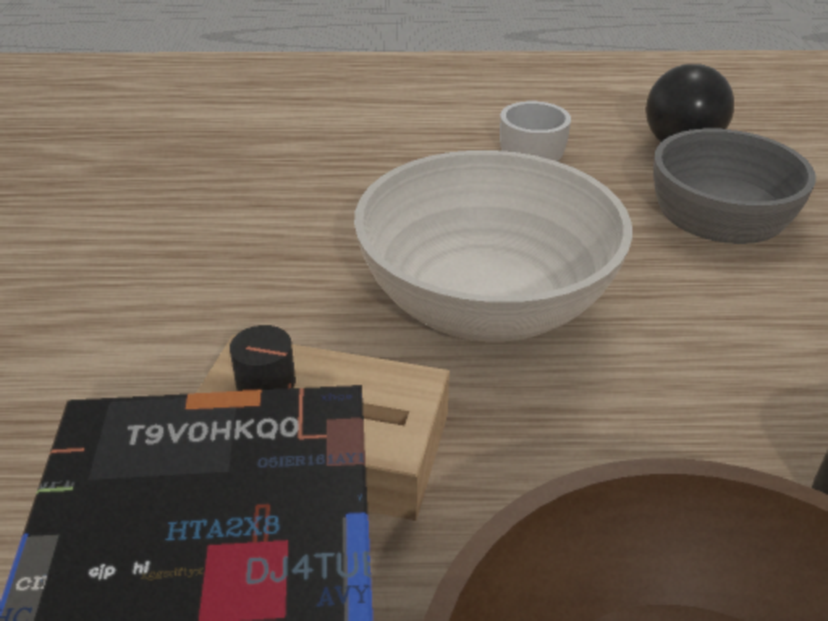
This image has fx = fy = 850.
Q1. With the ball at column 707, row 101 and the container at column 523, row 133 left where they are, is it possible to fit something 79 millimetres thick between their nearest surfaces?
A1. No

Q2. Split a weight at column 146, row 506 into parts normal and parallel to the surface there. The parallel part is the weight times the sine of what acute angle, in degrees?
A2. 0

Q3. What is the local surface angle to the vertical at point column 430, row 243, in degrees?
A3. 46

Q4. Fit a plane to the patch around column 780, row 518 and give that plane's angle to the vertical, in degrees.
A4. 24

